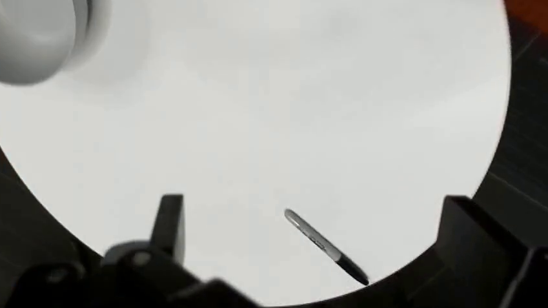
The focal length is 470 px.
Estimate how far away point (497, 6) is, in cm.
41.0
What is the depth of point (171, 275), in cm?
10.7
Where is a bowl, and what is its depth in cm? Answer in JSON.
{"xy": [5, 2], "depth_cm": 52.2}
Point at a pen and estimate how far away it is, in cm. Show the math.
Location: (325, 246)
Edges: (284, 211), (369, 283)
Span in pixels = √((369 − 284)² + (283 − 211)²) = 111 px
Physical span ≈ 14.0 cm
Distance = focal length × physical span / span in pixels = 470 × 14.0 / 111 = 59.3 cm
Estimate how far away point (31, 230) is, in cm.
178.8
